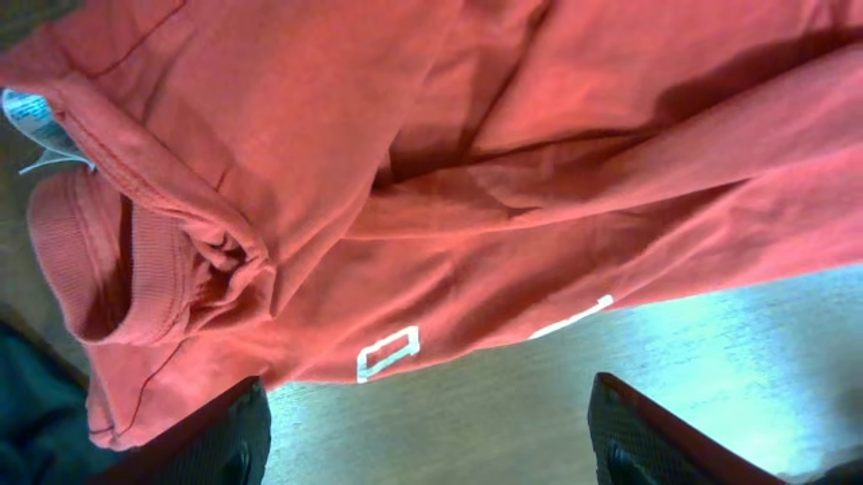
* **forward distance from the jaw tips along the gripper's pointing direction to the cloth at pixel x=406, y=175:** 13.5 cm.
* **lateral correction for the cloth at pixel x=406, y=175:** Left.
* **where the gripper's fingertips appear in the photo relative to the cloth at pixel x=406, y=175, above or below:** Below.
